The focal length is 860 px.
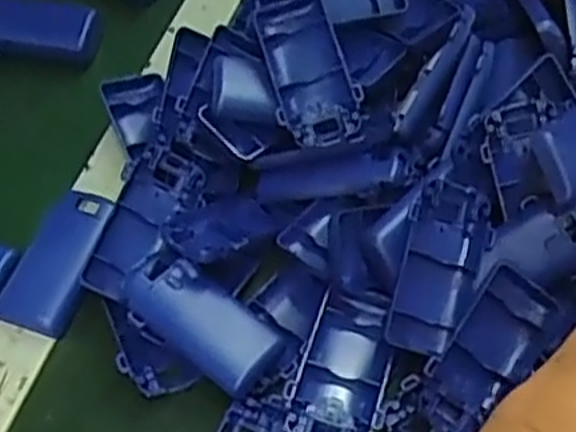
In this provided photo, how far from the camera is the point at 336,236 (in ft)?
1.537

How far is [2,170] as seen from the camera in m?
0.680

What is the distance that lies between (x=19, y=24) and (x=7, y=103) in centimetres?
6.3

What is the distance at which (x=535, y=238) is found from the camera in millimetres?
467

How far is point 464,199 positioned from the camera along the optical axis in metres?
0.470

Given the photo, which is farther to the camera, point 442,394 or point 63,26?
point 63,26

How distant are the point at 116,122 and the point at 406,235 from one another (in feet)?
0.683

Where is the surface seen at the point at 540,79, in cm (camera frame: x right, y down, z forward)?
(14.7, -8.0, 49.6)

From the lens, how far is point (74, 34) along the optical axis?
600 mm

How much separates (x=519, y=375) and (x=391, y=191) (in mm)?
127

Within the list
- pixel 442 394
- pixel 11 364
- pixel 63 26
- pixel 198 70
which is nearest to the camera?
pixel 442 394

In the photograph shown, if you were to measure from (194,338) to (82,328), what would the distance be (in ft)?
0.239

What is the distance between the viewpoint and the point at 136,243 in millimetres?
496

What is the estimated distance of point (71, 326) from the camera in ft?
1.602

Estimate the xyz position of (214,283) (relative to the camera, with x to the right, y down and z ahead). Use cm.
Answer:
(-4.1, 3.7, 47.7)

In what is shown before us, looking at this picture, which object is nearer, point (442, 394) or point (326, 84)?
point (442, 394)

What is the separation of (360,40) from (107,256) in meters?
0.195

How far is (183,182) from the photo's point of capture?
0.511 m

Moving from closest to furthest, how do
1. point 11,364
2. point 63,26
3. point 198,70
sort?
point 11,364, point 198,70, point 63,26

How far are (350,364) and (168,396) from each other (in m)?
0.099

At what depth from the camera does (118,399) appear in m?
0.473

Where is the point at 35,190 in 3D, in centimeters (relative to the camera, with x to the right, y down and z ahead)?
(-19.9, -2.1, 68.7)

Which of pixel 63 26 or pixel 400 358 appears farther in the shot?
pixel 63 26
